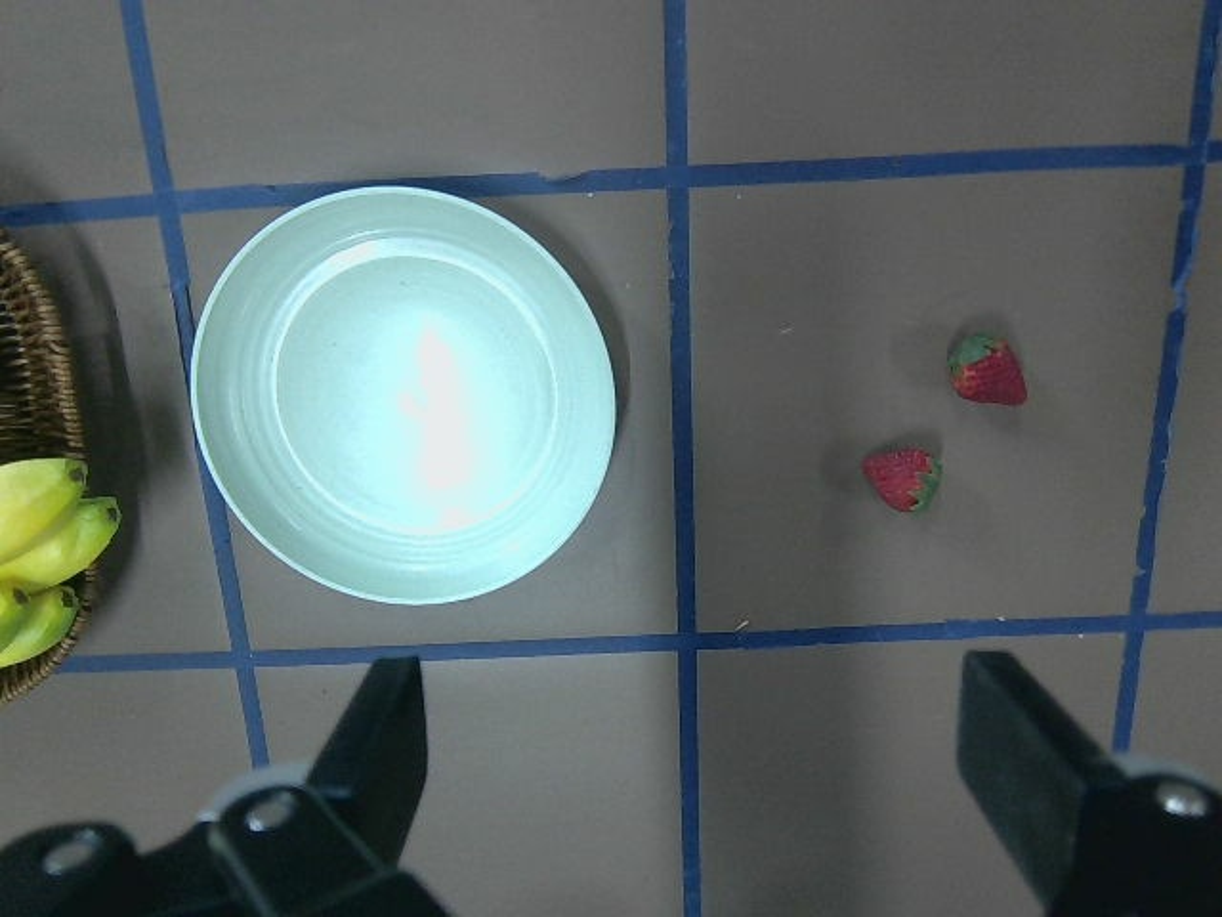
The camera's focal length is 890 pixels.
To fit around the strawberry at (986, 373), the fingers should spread 3 cm.
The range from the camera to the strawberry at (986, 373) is 41 cm.
